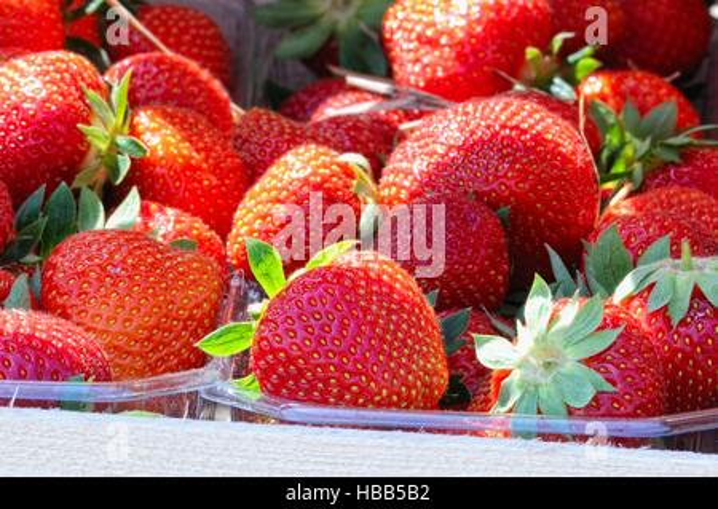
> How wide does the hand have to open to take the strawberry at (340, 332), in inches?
1.2 in
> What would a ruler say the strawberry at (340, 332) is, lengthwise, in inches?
1.9 in
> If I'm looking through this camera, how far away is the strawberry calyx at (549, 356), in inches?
17.2 in
